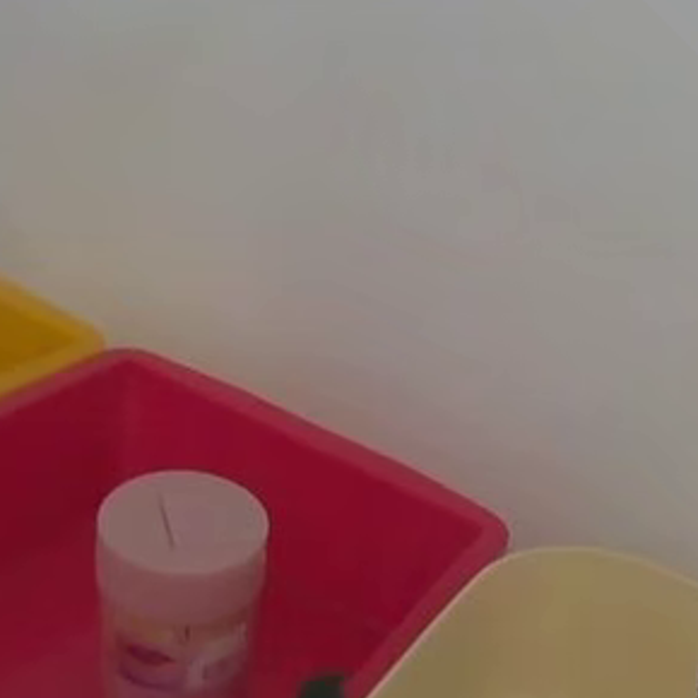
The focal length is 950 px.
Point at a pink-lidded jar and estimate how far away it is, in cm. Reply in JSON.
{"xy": [181, 535], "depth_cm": 27.2}
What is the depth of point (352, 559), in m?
0.358
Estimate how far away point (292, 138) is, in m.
0.378
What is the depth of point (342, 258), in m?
0.393
